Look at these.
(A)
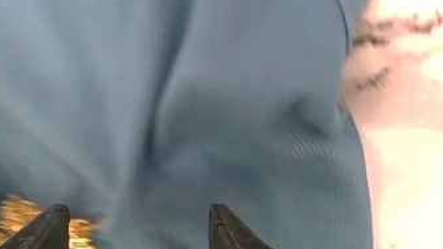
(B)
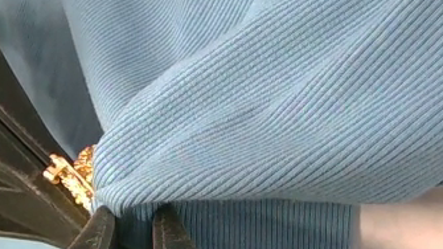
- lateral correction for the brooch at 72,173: left
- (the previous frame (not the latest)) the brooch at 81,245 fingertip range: 6.7 cm
